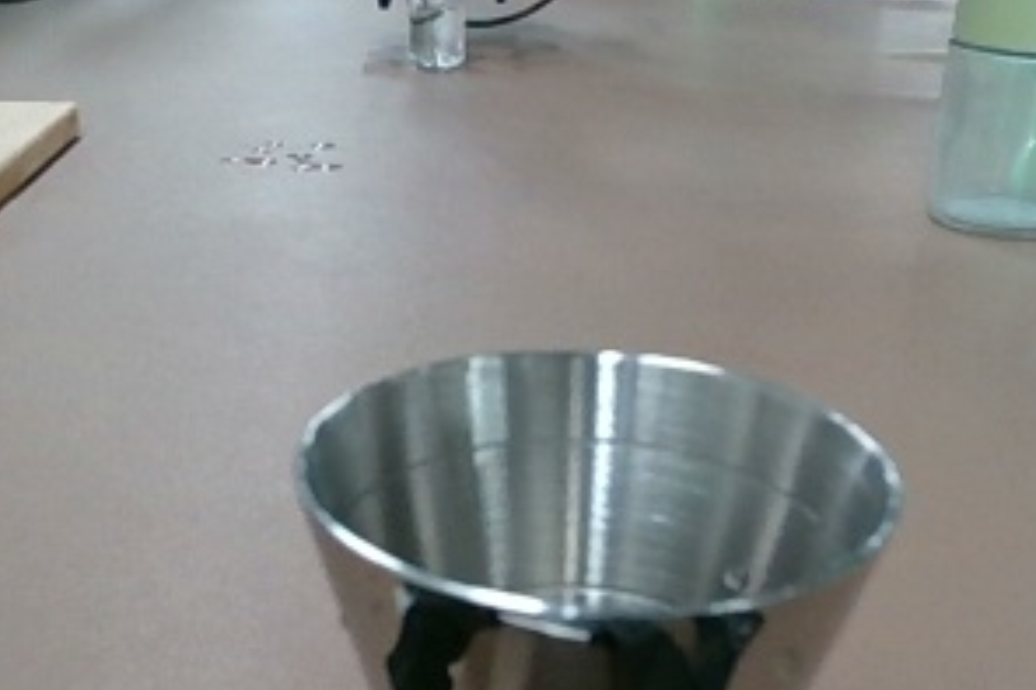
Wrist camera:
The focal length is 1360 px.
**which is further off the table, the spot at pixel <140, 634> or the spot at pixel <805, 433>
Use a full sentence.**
The one that's higher is the spot at pixel <805, 433>.

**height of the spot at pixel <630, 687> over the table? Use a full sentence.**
Measured up from the table, the spot at pixel <630, 687> is at 4.2 inches.

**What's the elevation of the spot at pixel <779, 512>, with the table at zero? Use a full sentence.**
Relative to the table, the height of the spot at pixel <779, 512> is 4.1 inches.

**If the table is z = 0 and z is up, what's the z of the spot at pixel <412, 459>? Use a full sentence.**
The spot at pixel <412, 459> is 4.3 inches above the table.

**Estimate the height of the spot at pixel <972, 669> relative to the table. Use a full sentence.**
Relative to the table, the height of the spot at pixel <972, 669> is 0.0 inches.

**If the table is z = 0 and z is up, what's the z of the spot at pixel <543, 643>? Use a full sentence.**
The spot at pixel <543, 643> is 4.4 inches above the table.

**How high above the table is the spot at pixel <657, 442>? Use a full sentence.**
The spot at pixel <657, 442> is 4.2 inches above the table.

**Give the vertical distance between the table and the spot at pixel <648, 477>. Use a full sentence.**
Measured up from the table, the spot at pixel <648, 477> is at 4.1 inches.

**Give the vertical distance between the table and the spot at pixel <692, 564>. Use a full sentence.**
The spot at pixel <692, 564> is 3.9 inches above the table.

